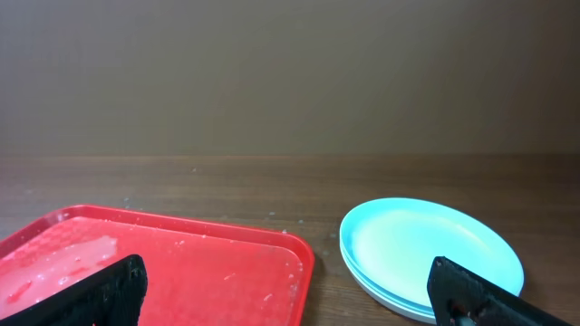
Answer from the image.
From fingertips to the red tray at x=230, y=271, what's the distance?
approx 0.269 m
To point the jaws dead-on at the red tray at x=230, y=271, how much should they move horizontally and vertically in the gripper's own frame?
0.067 m to the left; 0.185 m down
